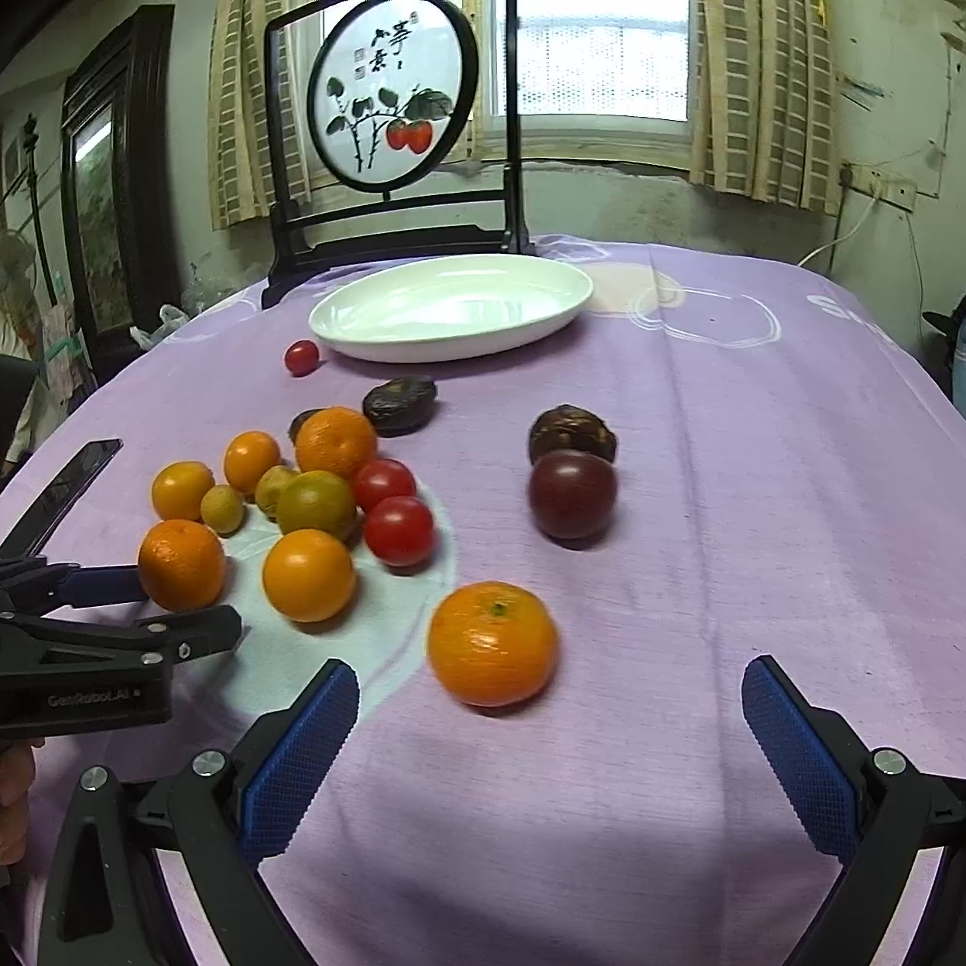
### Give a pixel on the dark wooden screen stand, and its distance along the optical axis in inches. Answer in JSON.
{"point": [395, 155], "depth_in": 16.9}

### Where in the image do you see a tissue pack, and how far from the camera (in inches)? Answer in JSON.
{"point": null, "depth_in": null}

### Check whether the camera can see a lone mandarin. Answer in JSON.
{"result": true}

